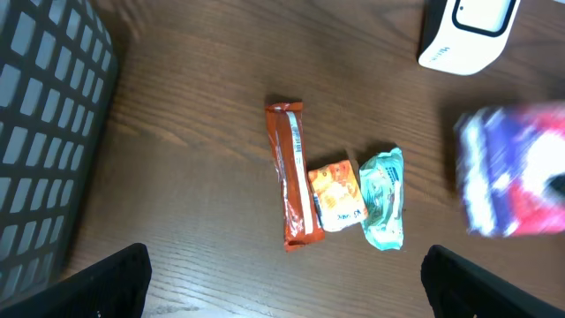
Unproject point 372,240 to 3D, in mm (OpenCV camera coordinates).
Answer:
(104, 97, 341)

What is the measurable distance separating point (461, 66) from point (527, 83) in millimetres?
126

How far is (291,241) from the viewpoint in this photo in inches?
13.44

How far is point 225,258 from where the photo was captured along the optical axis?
0.346 meters

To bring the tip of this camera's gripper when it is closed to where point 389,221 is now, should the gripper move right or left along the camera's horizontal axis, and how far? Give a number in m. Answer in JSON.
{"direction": "right", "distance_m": 0.121}

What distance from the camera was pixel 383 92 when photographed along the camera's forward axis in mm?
394

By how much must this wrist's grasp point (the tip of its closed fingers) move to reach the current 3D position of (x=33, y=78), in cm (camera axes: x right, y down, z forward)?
(-17.7, -9.1, 10.6)

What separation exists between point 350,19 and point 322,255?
322mm

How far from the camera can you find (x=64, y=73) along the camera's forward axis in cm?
23.4

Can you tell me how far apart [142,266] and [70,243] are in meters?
0.314

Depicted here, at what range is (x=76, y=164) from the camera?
0.290 meters

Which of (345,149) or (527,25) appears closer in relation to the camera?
(345,149)

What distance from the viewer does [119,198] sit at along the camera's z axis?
1.117ft

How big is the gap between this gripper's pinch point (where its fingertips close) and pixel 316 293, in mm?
292

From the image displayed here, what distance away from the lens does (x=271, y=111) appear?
35.5 centimetres

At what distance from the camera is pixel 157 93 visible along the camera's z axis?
360mm

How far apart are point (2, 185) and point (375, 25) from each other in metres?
0.436

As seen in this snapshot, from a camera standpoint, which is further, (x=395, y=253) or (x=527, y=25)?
(x=527, y=25)

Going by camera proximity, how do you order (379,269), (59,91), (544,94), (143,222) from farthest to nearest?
(544,94), (379,269), (143,222), (59,91)

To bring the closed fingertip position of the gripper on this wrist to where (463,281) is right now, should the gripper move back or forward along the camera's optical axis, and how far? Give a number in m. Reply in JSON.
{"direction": "back", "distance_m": 0.020}

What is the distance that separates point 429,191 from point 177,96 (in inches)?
13.87

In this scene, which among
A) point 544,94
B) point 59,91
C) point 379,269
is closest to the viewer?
point 59,91

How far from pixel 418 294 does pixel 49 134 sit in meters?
0.433

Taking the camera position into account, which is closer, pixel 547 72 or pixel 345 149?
pixel 345 149

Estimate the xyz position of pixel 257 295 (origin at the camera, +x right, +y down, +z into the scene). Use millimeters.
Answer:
(-33, 164, 345)

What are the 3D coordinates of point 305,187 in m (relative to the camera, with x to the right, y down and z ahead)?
(0.023, 0.033, 0.337)

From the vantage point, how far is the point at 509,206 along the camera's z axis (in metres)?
0.319
